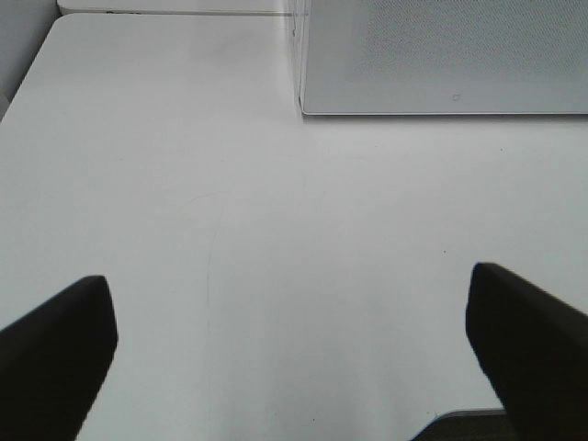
Estimate the distance that separates the surface at (277, 367) and the surface at (93, 411). -> About 12.9 centimetres
So how far away from us is the surface at (503, 385) in this picture? -> About 10.7 centimetres
Say the depth of the surface at (93, 411). -> About 31.3 centimetres
Depth estimate for the surface at (125, 288), please. -> About 37.8 centimetres
